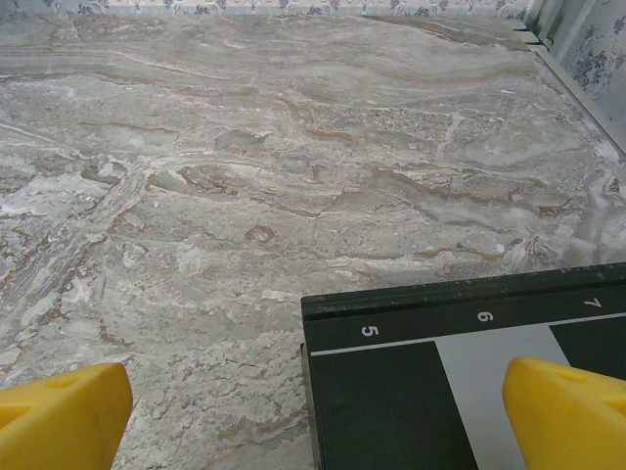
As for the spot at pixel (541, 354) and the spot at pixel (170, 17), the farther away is the spot at pixel (170, 17).
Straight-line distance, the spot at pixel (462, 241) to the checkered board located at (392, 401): 113 millimetres.
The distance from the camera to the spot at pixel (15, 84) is 274 millimetres.
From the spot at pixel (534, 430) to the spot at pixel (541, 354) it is 43 millimetres.
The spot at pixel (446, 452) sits 102 millimetres from the camera.
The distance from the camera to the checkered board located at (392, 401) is 109 millimetres.
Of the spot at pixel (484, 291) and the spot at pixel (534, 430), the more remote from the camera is the spot at pixel (484, 291).
